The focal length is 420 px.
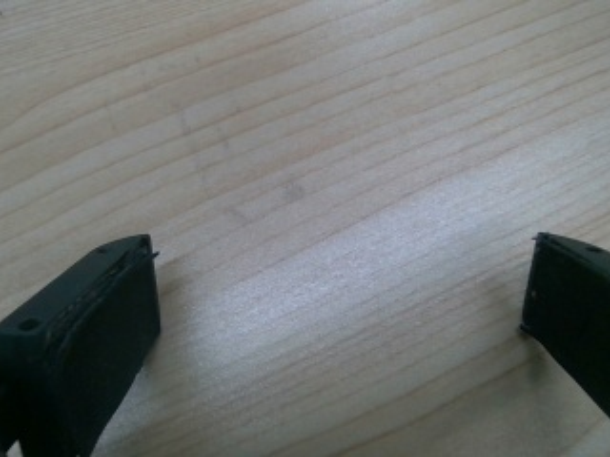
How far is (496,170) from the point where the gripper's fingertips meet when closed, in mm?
51

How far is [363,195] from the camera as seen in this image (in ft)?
0.37

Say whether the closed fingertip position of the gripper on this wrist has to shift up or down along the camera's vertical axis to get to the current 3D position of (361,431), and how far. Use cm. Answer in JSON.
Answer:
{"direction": "down", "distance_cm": 3.8}

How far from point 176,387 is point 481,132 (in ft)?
0.35

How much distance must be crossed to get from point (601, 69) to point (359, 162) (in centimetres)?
8.3

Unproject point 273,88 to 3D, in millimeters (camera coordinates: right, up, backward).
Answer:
(-9, 42, -124)

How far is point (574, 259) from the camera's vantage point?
0.07 meters

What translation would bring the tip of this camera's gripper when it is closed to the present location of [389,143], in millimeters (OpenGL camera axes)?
(16, 32, -4)

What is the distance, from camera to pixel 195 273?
0.10 m

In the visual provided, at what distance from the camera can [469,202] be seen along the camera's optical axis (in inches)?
4.39

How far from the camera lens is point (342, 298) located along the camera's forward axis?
4.02 inches

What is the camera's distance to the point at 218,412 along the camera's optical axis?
0.304ft

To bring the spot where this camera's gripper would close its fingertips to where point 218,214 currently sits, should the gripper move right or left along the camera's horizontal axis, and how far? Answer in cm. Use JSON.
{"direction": "left", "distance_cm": 3.1}

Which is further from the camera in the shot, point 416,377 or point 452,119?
point 452,119

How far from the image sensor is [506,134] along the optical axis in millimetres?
119

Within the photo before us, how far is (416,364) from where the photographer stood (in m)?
0.10

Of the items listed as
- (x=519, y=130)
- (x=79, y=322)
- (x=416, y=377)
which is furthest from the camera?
(x=519, y=130)

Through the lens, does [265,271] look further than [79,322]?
Yes

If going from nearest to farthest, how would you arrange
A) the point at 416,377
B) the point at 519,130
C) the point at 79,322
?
the point at 79,322 → the point at 416,377 → the point at 519,130

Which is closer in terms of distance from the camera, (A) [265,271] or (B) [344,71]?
(A) [265,271]

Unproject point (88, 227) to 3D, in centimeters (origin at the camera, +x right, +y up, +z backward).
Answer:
(-5.7, 0.0, -10.7)

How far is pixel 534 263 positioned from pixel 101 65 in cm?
13.0

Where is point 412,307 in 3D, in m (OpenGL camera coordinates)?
(0.026, -0.019, -0.102)

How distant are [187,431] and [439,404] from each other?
57 millimetres

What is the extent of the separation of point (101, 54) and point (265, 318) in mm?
97

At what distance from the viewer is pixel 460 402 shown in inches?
3.71
